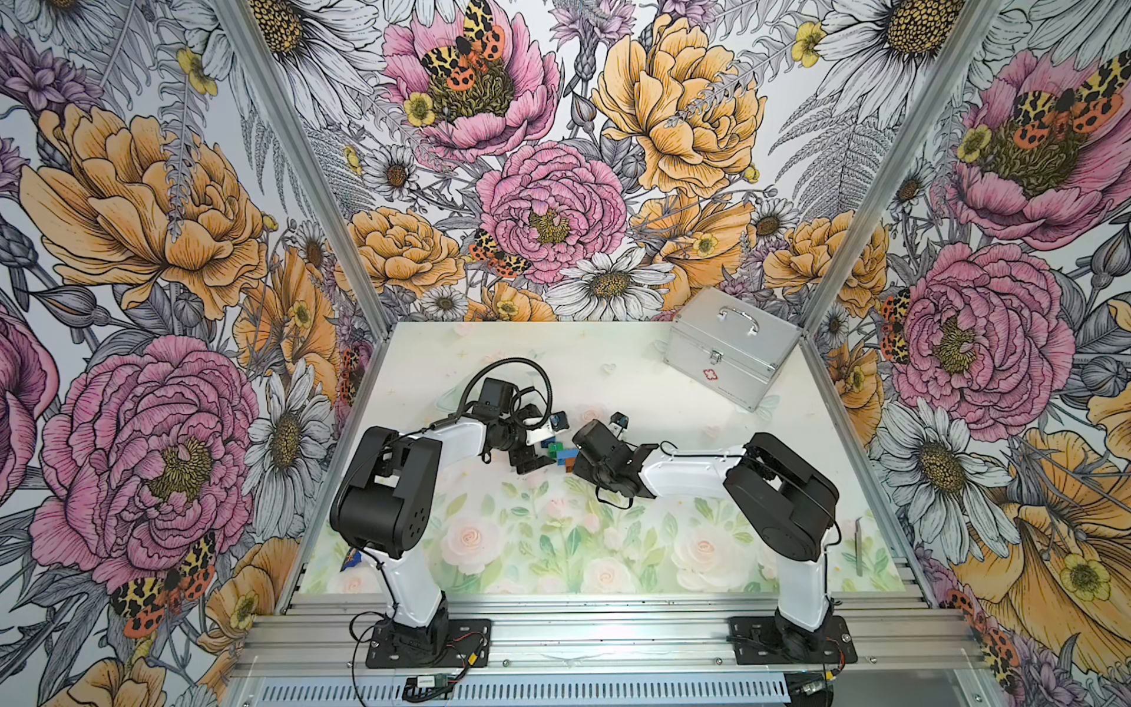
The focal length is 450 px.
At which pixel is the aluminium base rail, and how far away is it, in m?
(263, 630), 0.797 m
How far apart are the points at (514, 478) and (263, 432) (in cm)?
47.0
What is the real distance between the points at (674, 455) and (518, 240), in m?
0.663
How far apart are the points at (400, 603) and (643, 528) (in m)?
0.464
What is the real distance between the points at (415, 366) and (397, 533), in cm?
71.8
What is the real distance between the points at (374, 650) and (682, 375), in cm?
85.0
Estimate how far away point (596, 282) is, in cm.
116.7
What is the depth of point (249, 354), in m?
0.770
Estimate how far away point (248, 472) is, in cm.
77.0
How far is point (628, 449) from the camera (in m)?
0.769
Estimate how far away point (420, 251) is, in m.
1.092
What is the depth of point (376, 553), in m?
0.523
